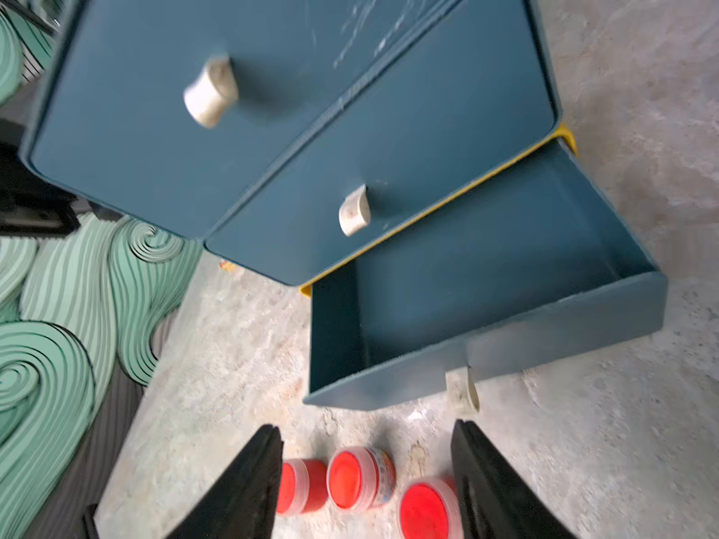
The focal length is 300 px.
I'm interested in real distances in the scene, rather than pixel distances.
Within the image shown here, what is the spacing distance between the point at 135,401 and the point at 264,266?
62.3 centimetres

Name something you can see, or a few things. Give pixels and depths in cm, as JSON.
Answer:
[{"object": "cans", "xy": [356, 478], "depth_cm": 18.3}]

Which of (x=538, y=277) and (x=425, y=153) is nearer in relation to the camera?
(x=425, y=153)

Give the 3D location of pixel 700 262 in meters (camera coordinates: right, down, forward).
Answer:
(0.161, -0.003, 0.142)

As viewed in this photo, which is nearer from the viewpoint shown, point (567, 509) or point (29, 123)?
point (29, 123)

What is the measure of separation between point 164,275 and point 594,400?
0.753 meters

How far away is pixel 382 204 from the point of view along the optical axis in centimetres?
16.1

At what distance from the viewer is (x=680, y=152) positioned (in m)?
0.162

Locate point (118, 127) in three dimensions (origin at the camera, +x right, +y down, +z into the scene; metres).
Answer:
(-0.095, -0.052, 0.118)

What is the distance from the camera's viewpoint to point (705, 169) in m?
0.153

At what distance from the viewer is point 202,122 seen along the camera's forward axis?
3.80 inches

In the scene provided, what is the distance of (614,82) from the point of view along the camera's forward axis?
0.199 meters

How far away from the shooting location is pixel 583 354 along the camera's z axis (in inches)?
6.25

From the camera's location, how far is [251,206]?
15.5cm

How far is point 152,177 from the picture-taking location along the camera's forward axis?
13.6 centimetres

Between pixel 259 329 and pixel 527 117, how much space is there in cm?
34.8

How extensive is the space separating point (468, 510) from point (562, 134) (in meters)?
0.143

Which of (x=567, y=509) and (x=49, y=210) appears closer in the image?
(x=567, y=509)
